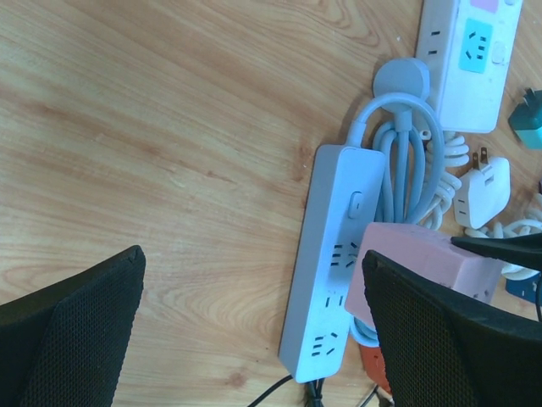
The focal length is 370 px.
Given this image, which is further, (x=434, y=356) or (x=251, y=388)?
(x=251, y=388)

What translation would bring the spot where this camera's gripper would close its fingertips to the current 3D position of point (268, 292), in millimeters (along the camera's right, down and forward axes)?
(6, 45, 117)

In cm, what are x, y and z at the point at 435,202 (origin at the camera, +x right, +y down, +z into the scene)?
(13.6, -0.1, 30.8)

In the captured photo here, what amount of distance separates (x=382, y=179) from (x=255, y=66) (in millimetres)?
118

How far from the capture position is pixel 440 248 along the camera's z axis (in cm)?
19.4

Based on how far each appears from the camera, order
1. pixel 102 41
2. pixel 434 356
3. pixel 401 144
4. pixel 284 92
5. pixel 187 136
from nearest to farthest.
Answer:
1. pixel 434 356
2. pixel 102 41
3. pixel 187 136
4. pixel 284 92
5. pixel 401 144

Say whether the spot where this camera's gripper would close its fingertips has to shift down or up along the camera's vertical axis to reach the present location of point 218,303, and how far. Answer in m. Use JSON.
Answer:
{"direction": "down", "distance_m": 0.047}

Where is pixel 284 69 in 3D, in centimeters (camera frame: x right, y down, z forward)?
(0.8, -8.4, 23.0)

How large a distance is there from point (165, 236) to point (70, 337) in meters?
0.13

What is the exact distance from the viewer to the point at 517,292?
447 mm

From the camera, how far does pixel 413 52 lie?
0.933ft

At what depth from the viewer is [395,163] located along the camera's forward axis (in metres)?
0.28

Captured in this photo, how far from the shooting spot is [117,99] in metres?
0.18

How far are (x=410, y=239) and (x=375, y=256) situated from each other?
8.3 centimetres

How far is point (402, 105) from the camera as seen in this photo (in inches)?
10.03

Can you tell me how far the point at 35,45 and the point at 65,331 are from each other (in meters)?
0.14

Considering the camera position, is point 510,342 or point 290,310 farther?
point 290,310

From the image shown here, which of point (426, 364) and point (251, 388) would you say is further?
point (251, 388)

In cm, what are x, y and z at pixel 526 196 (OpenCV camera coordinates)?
(29.1, -0.8, 42.9)

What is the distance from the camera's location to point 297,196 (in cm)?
25.9

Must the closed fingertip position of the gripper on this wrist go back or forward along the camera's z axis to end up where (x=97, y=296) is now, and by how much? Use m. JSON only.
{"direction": "back", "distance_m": 0.047}

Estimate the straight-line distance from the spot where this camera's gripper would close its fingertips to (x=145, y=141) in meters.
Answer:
0.09

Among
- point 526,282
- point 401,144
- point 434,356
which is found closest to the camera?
point 434,356

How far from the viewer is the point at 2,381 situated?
0.06m

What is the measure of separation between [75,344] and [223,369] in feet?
0.63

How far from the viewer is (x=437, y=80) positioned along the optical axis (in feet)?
0.88

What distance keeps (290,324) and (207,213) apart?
10.9cm
